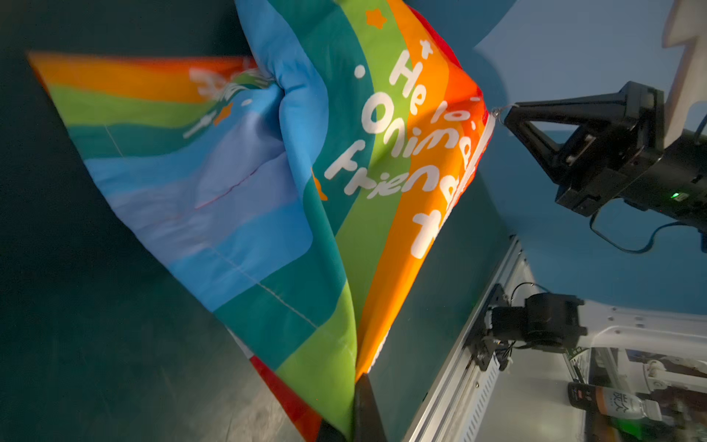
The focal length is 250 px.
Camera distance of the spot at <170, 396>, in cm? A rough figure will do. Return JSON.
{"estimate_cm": 21}

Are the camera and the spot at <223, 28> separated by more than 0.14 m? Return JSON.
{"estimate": true}

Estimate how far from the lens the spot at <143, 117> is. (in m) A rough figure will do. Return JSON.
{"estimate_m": 0.23}

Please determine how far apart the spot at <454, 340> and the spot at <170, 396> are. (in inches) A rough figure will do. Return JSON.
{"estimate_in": 17}

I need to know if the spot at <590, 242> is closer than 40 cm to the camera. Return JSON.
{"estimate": false}

